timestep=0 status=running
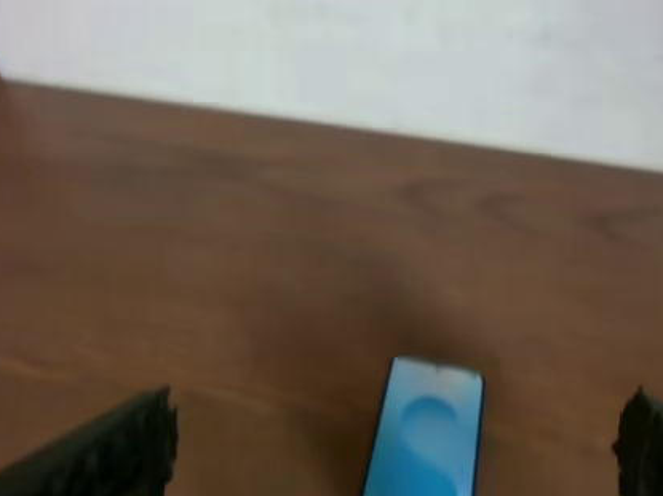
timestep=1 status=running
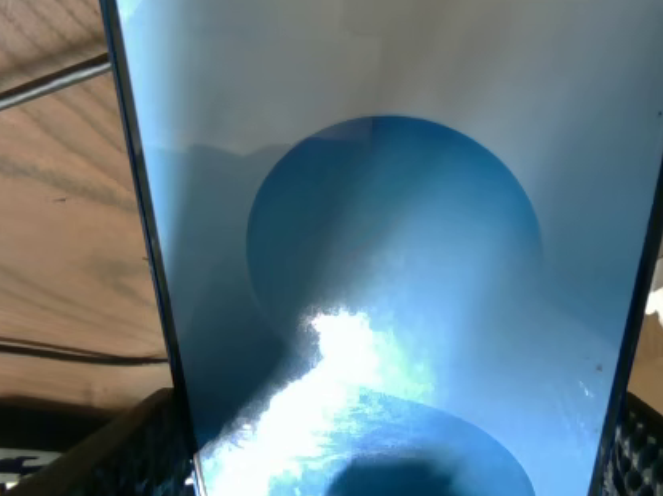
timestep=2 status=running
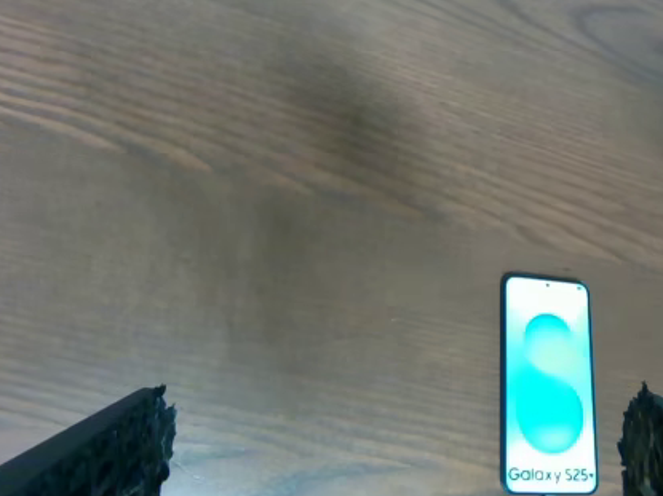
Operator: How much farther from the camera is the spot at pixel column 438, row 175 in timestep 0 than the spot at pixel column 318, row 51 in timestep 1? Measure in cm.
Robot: 50 cm
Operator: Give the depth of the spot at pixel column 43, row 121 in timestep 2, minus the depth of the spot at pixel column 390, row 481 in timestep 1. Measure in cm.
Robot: 28 cm
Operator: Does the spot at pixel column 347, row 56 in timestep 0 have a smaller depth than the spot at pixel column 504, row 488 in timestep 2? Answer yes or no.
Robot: no
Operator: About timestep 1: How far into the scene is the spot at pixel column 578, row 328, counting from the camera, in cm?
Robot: 8 cm
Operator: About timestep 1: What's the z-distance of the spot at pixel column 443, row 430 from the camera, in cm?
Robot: 9 cm
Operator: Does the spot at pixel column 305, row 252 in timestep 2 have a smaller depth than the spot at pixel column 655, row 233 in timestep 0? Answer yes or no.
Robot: yes
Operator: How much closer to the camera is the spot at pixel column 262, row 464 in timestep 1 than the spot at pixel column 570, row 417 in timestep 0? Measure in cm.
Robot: 28 cm
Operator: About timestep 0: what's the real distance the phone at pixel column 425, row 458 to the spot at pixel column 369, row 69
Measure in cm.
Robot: 40 cm
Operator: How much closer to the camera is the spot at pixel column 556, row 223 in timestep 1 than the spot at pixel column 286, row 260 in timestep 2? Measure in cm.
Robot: 30 cm
